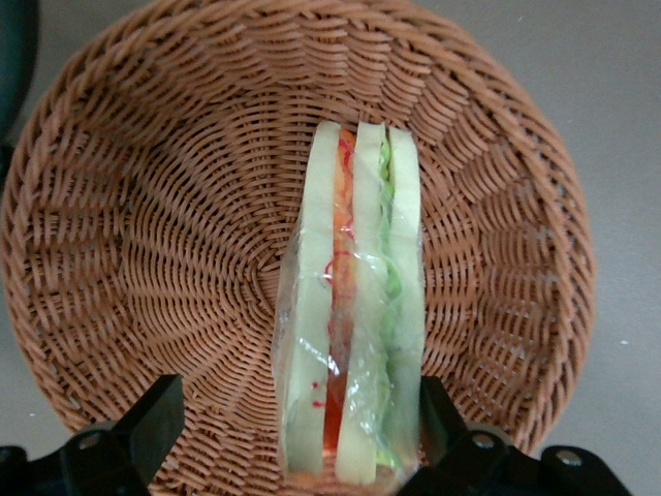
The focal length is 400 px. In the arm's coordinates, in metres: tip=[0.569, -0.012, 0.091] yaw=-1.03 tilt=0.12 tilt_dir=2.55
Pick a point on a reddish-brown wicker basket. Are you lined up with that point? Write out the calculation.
Reddish-brown wicker basket: at (156, 207)
Spot straight below the gripper: (303, 381)
Error right in the image ≈ -0.097 m
Error up in the image ≈ 0.064 m
Image right, in the arm's axes = (cos(yaw), sin(yaw)) = (cos(-1.03), sin(-1.03)) = (0.515, -0.857)
Image up, in the arm's axes = (-sin(yaw), cos(yaw)) = (0.857, 0.515)
Move = error right · image right + error up · image up = -0.097 · (0.515, -0.857) + 0.064 · (0.857, 0.515) = (0.005, 0.116) m
Target = tip + move = (0.569, -0.012) + (0.005, 0.116) = (0.574, 0.104) m
Distance to move = √(0.005² + 0.116²) = 0.116 m
Lined up (within 0.02 m)? 0.116 ≥ 0.02, so no
